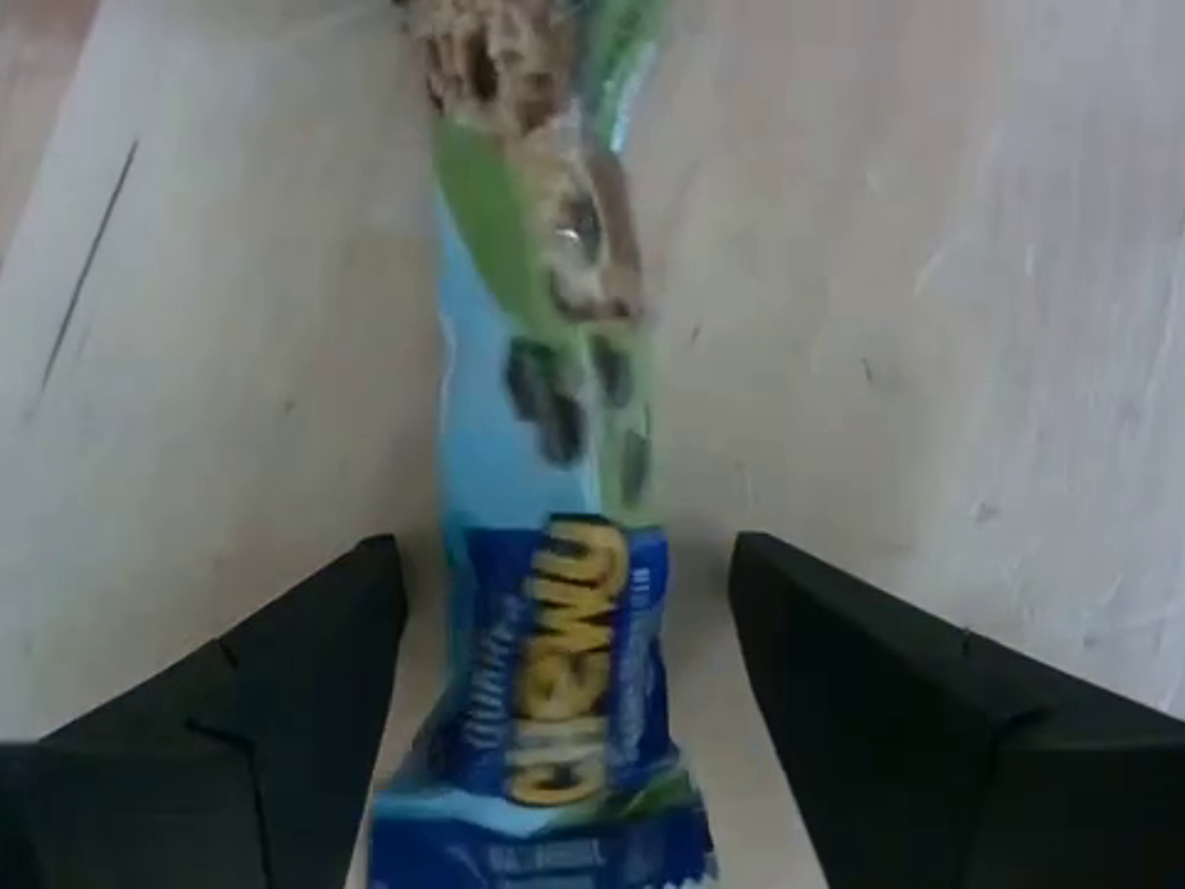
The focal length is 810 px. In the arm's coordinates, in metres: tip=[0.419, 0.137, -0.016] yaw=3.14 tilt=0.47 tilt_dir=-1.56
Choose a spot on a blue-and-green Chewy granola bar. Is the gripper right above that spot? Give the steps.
Blue-and-green Chewy granola bar: pixel (549, 495)
Going straight down, the gripper lands at: (586, 580)
Error right in the image ≈ -0.006 m
Error up in the image ≈ 0.010 m
Image right, in the arm's axes = (cos(yaw), sin(yaw)) = (cos(3.14), sin(3.14)) = (-1.000, 0.002)
Image up, in the arm's axes = (-sin(yaw), cos(yaw)) = (-0.002, -1.000)
Move = error right × image right + error up × image up = -0.006 × (-1.000, 0.002) + 0.010 × (-0.002, -1.000) = (0.006, -0.010) m
New position = tip + move = (0.419, 0.137) + (0.006, -0.010) = (0.425, 0.127) m
Distance to move = √(0.006² + (-0.010)²) = 0.012 m
Lined up (within 0.02 m)? 0.012 < 0.02, so yes
